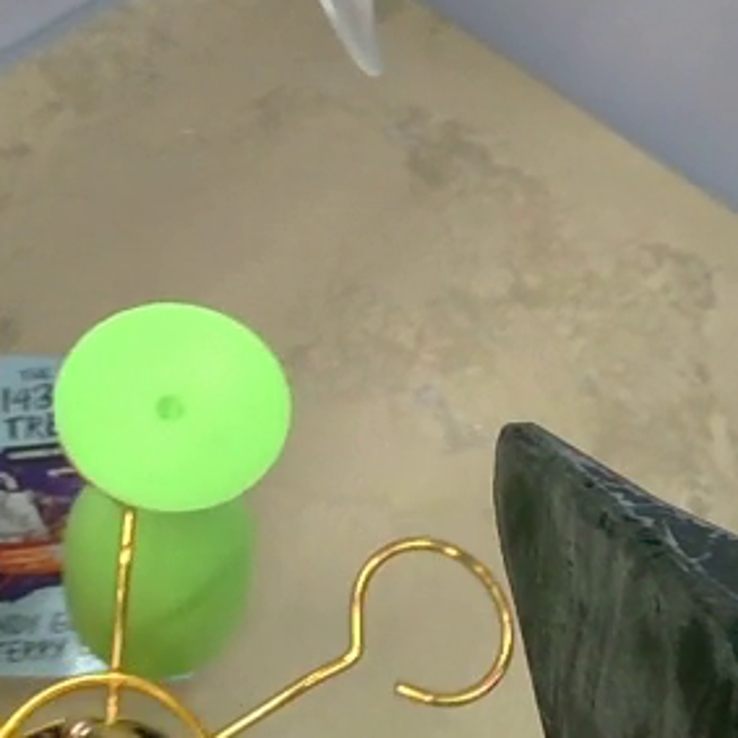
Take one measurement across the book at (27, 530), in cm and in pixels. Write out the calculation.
Physical size ≈ 19.5 cm
Edge pixels: (27, 355), (27, 676)
Size in pixels = 676 − 355 = 321 px
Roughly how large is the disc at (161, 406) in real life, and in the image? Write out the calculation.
Physical size ≈ 7.4 cm
Edge pixels: (56, 406), (290, 406)
Size in pixels = 290 − 56 = 234 px
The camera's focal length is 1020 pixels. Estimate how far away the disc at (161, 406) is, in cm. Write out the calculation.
Depth = focal length × physical size ÷ size in pixels = 1020 × 7.4 ÷ 234 = 32.3 cm
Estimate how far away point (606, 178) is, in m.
0.856
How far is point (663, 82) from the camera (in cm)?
87.3
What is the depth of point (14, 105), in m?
0.798
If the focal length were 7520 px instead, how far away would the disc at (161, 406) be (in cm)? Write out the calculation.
Depth = focal length × physical size ÷ size in pixels = 7520 × 7.4 ÷ 234 = 237.8 cm
